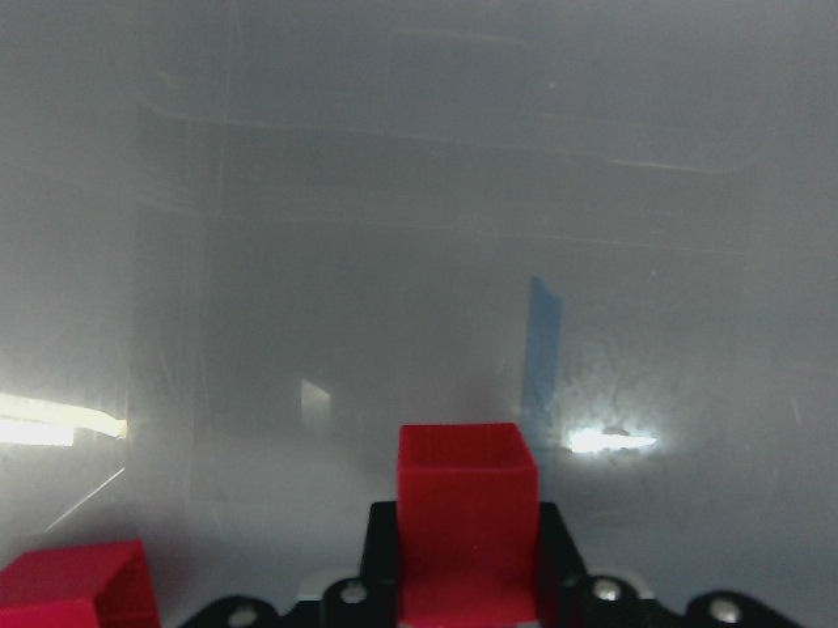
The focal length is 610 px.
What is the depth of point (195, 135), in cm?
17.6
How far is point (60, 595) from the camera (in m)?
0.158
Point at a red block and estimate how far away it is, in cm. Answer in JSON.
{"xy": [466, 509], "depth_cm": 14.0}
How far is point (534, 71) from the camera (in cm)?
17.6
